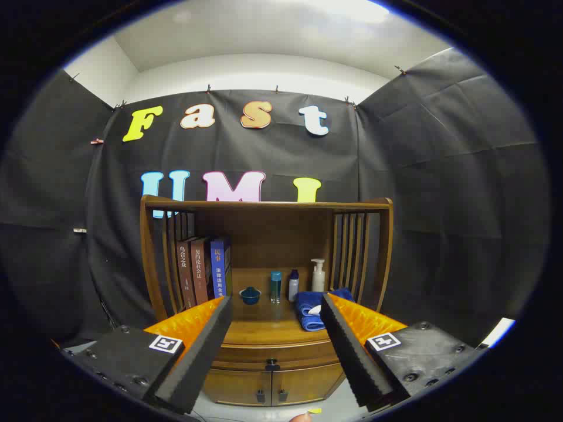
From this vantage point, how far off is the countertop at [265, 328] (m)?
About 0.478 m from the camera.
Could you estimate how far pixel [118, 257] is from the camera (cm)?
92.5 cm from the camera.
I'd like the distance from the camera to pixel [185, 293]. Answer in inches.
It's about 20.1 in away.
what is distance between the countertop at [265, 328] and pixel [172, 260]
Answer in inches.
The distance is about 14.7 in.
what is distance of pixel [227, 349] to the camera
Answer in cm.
That's 36.3 cm.
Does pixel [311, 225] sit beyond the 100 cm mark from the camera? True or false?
False.
